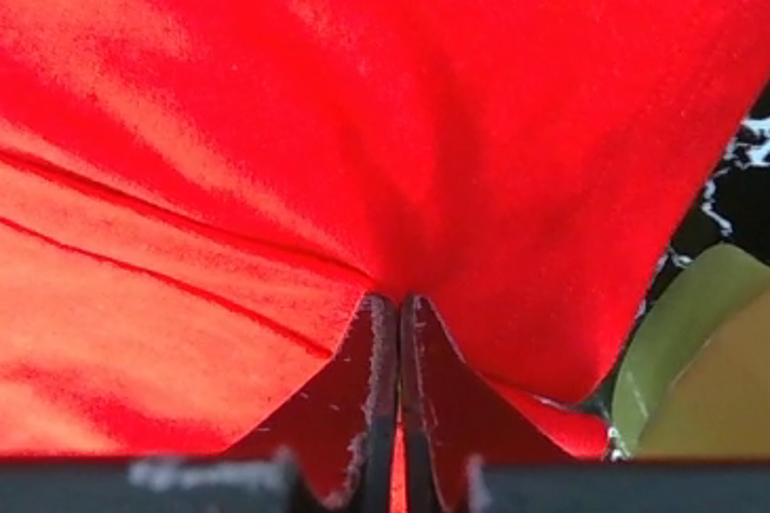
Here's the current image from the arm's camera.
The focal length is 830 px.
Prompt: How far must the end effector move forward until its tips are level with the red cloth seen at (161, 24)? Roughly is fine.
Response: 25 millimeters

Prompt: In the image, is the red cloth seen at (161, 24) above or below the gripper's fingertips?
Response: Above

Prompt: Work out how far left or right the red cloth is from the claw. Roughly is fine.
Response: Left 37 millimeters

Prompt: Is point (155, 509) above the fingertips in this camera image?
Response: No

